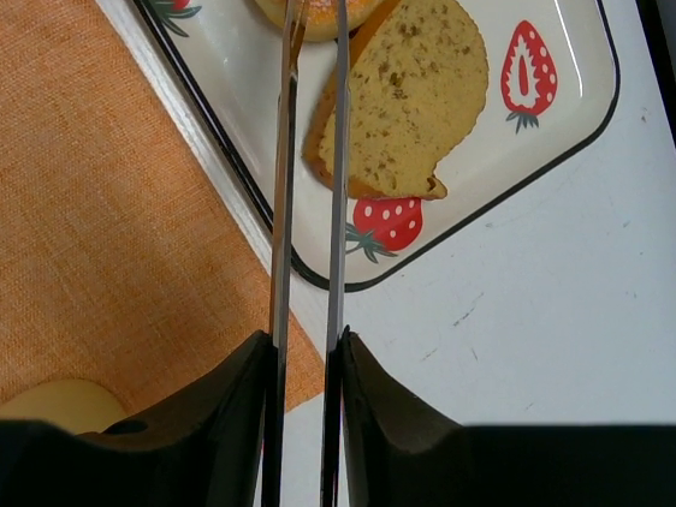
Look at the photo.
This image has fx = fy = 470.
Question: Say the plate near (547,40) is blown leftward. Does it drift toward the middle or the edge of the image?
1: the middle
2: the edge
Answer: 1

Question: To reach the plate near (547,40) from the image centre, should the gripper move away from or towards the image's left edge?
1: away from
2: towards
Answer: 1

